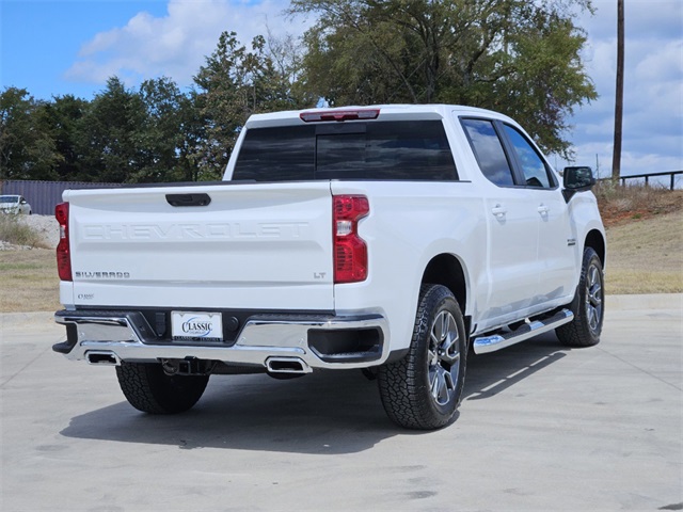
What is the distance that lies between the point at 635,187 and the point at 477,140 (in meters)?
28.0

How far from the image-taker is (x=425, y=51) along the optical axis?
44.4 meters

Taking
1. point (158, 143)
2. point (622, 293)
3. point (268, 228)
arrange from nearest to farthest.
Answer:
point (268, 228)
point (622, 293)
point (158, 143)

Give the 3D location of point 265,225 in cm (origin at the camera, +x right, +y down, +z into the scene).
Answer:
(-43, -17, 579)

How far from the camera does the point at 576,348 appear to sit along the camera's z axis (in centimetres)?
1011

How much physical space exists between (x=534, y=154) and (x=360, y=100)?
36565mm

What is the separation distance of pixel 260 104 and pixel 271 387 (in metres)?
49.0

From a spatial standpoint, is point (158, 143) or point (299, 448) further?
point (158, 143)

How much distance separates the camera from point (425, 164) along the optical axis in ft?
24.6

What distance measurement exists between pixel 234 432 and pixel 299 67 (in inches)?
1584

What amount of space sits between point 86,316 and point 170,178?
2870 inches

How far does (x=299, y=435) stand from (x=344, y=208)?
1.69 meters

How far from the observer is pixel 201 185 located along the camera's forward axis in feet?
19.6

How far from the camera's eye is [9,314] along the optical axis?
42.1 ft

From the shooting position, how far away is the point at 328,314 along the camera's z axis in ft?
18.6

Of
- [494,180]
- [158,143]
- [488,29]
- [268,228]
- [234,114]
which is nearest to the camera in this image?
[268,228]

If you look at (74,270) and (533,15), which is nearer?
(74,270)

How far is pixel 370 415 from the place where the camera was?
7090 mm

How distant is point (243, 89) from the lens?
5850 cm

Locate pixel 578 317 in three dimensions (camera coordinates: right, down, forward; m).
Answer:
(2.25, 0.58, 9.73)

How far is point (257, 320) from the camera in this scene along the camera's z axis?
5777mm

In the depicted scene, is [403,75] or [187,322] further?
[403,75]

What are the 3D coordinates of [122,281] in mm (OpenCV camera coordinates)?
(-1340, 153, 6262)
